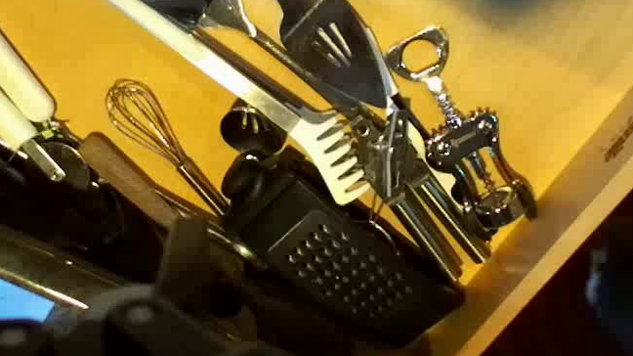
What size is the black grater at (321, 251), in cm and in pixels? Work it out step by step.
Real span: about 23.2 cm
Endpoints: (223, 182), (428, 327)
Span in the image = sqrt((428 - 223)^2 + (327 - 182)^2) = 251 px
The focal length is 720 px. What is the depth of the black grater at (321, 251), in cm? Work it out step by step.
Distance = focal length * real span / span in the image = 720 * 23.2 / 251 = 66.5 cm
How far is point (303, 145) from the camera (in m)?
0.571
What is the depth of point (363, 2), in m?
0.547
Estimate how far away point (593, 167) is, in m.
0.549
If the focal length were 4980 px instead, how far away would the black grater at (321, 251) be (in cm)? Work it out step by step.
Distance = focal length * real span / span in the image = 4980 * 23.2 / 251 = 460.3 cm
